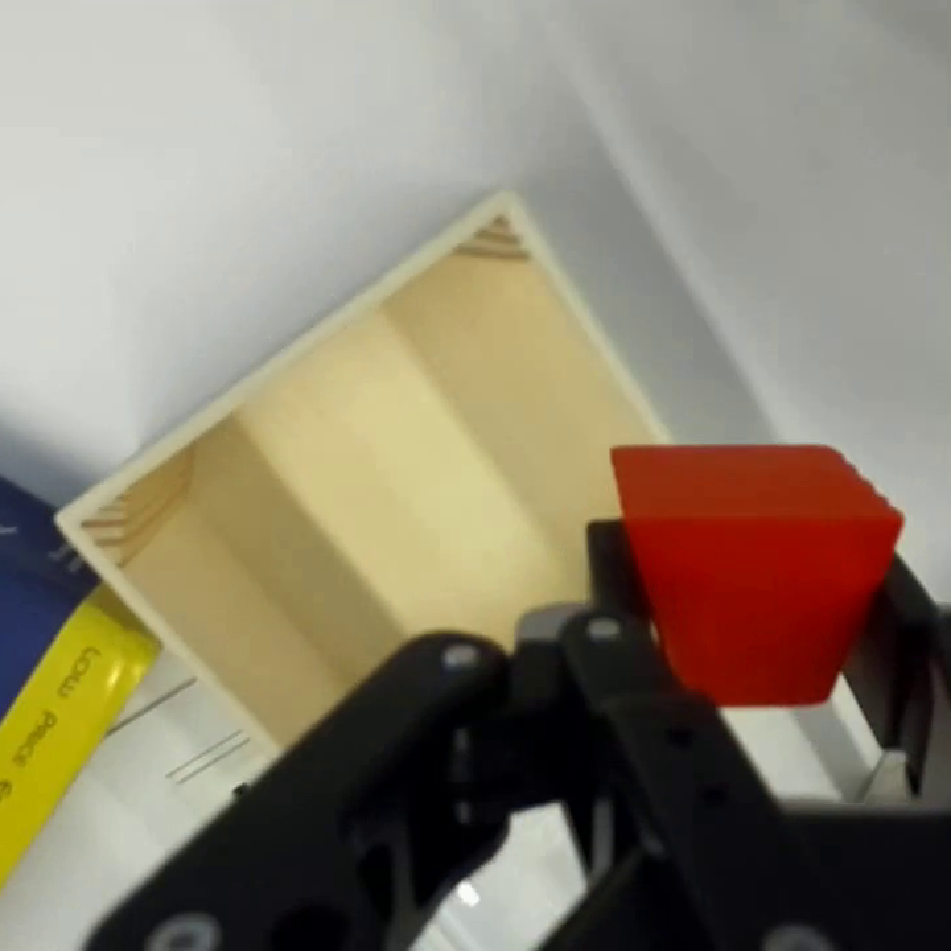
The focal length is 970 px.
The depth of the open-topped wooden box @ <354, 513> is 30 cm.
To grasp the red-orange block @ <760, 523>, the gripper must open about 4 cm.
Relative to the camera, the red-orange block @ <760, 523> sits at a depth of 15 cm.
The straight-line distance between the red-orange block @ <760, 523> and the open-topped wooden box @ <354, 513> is 18 cm.
